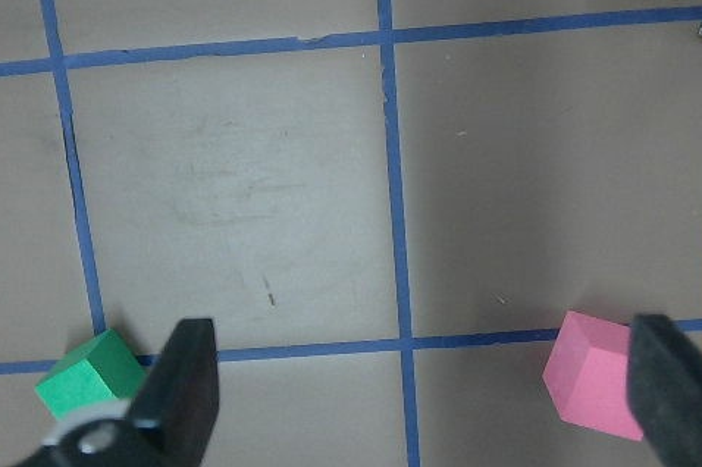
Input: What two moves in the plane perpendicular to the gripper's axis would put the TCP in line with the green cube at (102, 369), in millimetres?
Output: 216 millimetres to the left; 181 millimetres down
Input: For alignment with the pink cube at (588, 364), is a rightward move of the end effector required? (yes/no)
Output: yes
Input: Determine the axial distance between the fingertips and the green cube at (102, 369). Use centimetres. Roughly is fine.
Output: 31 centimetres
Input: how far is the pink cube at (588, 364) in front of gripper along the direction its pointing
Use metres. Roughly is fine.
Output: 0.29 metres
